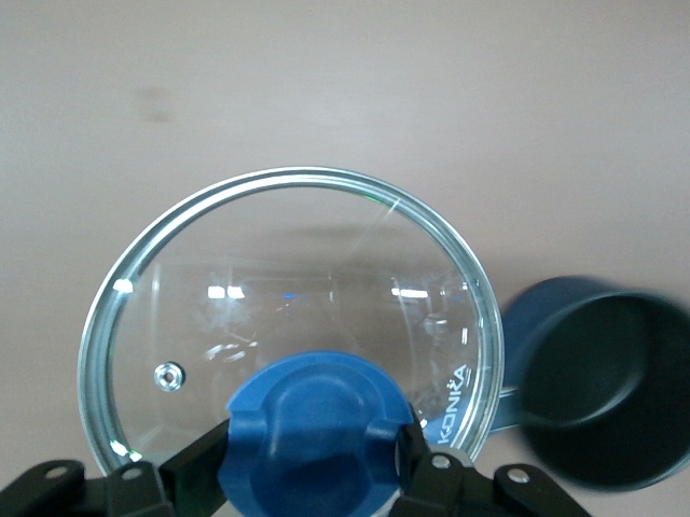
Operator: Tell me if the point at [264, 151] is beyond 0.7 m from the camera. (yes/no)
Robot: No
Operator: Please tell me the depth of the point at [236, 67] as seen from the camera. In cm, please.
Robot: 35.6 cm
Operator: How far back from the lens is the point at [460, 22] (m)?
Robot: 0.352 m
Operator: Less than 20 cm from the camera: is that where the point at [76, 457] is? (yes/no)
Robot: No
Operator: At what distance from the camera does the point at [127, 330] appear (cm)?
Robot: 35.7 cm
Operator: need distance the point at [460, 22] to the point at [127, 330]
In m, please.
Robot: 0.388 m
